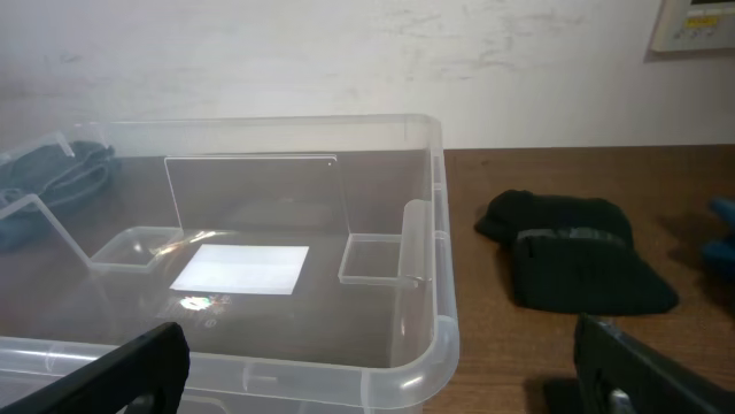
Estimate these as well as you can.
Which way — right or left — should the gripper move to back off from the black garment seen at [580, 274]?
(A) left
(B) right
Answer: A
On which side of the gripper's jaws does the container seen at [248, 229] appear in the photo, left or right?
(A) right
(B) left
Answer: B
